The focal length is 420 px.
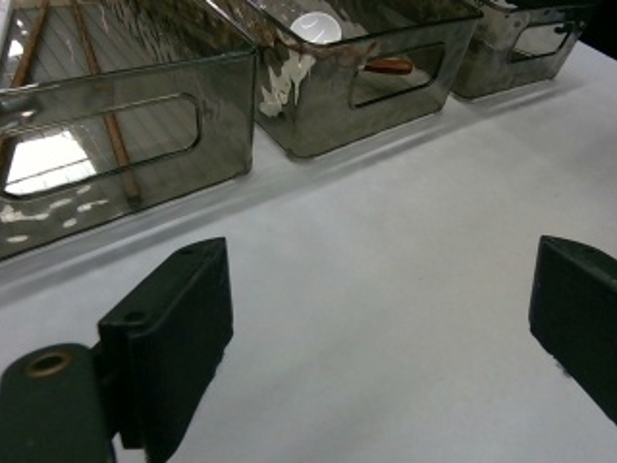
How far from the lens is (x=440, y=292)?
0.693ft

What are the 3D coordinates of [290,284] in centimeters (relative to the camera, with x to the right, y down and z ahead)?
(-0.8, 2.6, 20.5)

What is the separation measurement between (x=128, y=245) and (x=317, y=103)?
123 millimetres

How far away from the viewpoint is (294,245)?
0.726ft

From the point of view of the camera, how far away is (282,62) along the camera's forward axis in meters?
0.229

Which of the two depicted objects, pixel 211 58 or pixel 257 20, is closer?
pixel 211 58

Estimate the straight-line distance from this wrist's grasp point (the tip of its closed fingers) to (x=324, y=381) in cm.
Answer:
8.4

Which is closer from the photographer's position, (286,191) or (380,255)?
(380,255)

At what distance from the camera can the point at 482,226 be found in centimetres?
24.8

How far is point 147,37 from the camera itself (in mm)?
323

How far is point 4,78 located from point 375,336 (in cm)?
28.0

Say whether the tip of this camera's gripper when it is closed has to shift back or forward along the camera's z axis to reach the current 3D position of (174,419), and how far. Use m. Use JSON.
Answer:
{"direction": "back", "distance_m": 0.043}

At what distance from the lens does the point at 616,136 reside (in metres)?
0.345

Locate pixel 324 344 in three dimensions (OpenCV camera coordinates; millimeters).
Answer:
(8, 50, 186)

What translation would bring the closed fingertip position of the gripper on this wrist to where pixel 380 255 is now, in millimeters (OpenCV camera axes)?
(19, 5, 111)

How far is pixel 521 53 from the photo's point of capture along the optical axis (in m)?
0.341

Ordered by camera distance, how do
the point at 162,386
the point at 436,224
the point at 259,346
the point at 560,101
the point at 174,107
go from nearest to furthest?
the point at 162,386 → the point at 259,346 → the point at 436,224 → the point at 174,107 → the point at 560,101

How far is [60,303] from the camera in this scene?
0.186 metres

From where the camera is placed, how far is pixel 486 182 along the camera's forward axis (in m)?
0.277

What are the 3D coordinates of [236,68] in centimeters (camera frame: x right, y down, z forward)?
(-3.3, -7.5, 19.6)

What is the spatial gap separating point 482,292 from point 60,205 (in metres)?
0.205

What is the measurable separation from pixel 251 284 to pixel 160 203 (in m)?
0.068

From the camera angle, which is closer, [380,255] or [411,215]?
[380,255]

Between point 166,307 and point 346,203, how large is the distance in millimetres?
186

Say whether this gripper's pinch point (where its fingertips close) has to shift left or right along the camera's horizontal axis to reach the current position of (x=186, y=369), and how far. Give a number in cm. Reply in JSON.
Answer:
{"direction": "left", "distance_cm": 4.1}

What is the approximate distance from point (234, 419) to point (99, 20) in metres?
0.336

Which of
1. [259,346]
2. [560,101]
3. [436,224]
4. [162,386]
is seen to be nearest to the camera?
[162,386]
